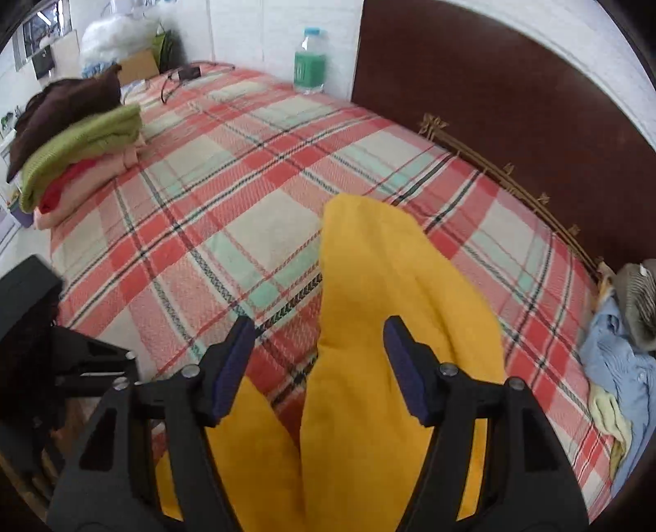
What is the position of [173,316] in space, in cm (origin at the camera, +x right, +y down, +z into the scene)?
(-13.5, 4.5, 19.0)

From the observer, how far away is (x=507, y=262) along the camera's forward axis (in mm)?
239

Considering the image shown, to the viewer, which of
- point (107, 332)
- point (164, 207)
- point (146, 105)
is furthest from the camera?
point (146, 105)

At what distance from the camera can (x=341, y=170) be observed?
0.293 meters

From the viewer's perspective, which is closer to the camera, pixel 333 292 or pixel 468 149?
pixel 333 292

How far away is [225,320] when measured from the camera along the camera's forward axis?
193 mm

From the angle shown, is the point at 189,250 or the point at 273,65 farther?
the point at 273,65

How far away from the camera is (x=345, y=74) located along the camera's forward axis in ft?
1.287

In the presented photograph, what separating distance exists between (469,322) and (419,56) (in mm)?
374

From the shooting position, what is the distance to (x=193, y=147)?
314mm

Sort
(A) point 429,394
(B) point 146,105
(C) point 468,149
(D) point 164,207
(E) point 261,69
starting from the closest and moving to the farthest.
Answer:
(A) point 429,394 < (D) point 164,207 < (C) point 468,149 < (B) point 146,105 < (E) point 261,69

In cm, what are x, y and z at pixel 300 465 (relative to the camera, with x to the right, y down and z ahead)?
(-1.7, 14.1, 13.7)

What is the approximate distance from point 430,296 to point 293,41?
0.581 meters

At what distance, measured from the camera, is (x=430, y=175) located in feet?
0.983

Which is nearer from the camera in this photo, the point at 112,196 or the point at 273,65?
the point at 112,196

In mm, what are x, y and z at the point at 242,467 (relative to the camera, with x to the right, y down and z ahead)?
(-57, 140, 126)

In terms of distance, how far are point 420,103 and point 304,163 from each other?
0.749ft

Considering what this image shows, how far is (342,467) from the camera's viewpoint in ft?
0.433

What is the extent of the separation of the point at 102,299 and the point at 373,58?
0.520 meters

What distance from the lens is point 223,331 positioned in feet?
0.618

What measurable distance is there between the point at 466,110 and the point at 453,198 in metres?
0.153

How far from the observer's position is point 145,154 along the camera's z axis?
30.7 centimetres

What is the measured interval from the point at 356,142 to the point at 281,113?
14.8cm
